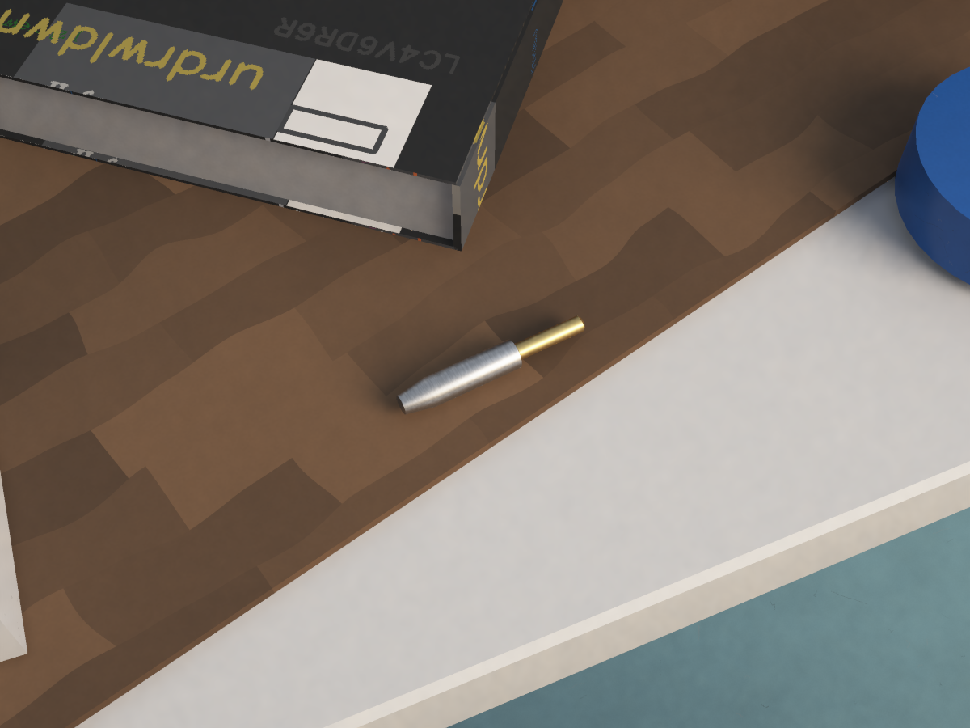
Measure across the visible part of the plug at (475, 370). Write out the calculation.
Real span: about 4.7 cm
Edges: (400, 405), (583, 322)
Apparent span = sqrt((583 - 400)^2 + (405 - 322)^2) = 201 px
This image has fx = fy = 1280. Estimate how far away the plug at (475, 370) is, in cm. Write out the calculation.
Distance from the camera = focal length * real span / apparent span = 1280 * 4.7 / 201 = 29.9 cm
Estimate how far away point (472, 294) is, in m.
0.308
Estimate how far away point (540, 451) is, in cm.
28.7
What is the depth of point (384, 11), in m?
0.325
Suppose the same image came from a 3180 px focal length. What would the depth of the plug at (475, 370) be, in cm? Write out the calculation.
Distance from the camera = focal length * real span / apparent span = 3180 * 4.7 / 201 = 74.4 cm
